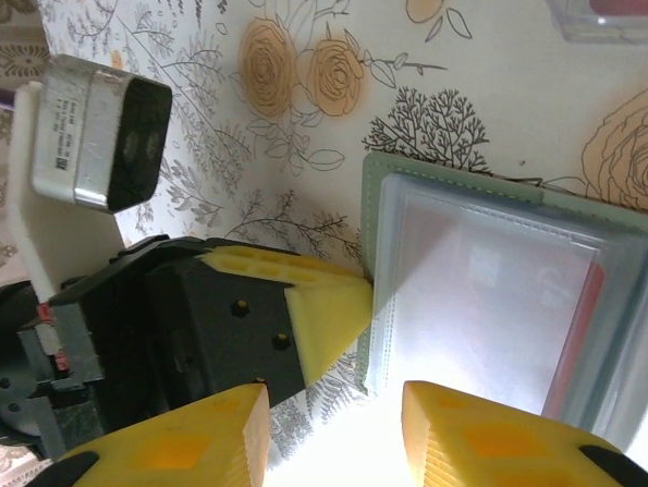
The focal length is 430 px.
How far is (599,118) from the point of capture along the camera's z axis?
95 millimetres

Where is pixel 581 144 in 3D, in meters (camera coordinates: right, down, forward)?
(0.061, -0.024, 0.099)

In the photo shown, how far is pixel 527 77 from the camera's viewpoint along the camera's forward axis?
0.340 ft

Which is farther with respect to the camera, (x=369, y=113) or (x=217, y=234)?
(x=217, y=234)

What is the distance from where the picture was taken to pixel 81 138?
127 mm

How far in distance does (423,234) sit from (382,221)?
0.02 meters

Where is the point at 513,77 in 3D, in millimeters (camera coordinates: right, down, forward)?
(48, -42, 106)

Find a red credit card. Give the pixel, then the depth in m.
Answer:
[591,307], 0.098 m

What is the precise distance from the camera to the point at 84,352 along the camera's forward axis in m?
0.12

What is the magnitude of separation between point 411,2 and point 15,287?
17.2cm

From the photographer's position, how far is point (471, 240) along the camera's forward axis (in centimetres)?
11.5

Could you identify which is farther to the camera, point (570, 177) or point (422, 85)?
point (422, 85)

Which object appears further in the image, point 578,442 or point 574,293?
point 574,293

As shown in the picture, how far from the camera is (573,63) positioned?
0.10 m

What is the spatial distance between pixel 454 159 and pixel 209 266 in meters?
0.08

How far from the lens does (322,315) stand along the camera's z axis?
0.14 meters

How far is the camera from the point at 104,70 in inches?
4.92

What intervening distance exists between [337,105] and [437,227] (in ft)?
0.20

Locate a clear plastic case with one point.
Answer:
(622,5)
